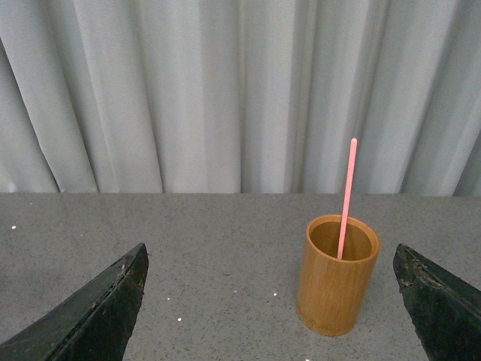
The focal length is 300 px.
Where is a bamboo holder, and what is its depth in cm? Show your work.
Position in the image: (333, 283)
Edge pixels: (302, 264), (368, 286)
Apparent size = √((368 − 302)² + (286 − 264)²) = 70 px
True size ≈ 7.5 cm
Distance = focal length × true size ÷ apparent size = 300 × 7.5 ÷ 70 = 32.1 cm
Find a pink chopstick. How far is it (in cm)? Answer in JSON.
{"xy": [353, 141], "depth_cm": 36.0}
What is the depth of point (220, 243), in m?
0.516
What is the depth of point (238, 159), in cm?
63.8
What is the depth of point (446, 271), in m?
0.084
